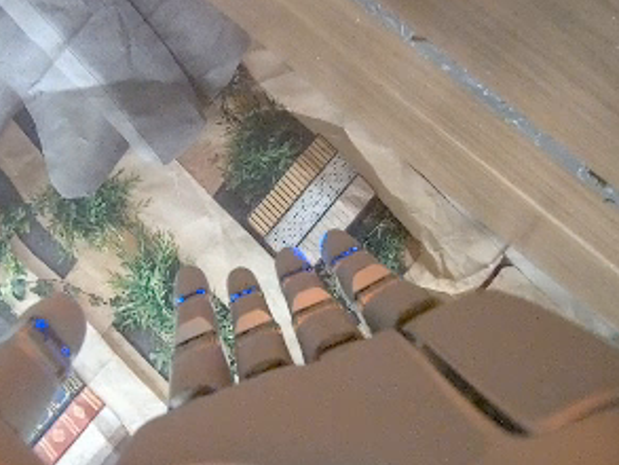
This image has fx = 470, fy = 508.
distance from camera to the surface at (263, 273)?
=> About 51.8 centimeters from the camera.
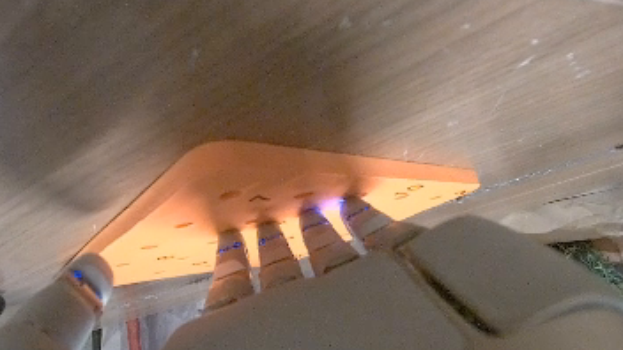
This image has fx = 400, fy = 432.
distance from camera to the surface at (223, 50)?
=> About 8.7 centimeters from the camera.
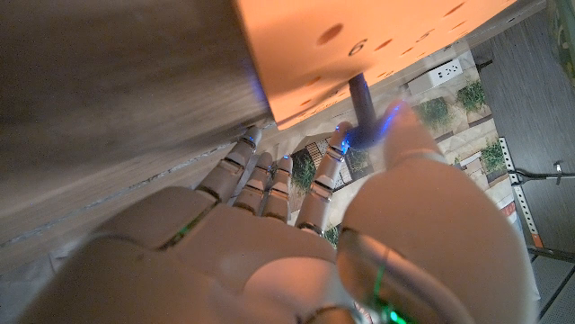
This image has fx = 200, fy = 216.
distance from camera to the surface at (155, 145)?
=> About 11.2 centimeters from the camera.
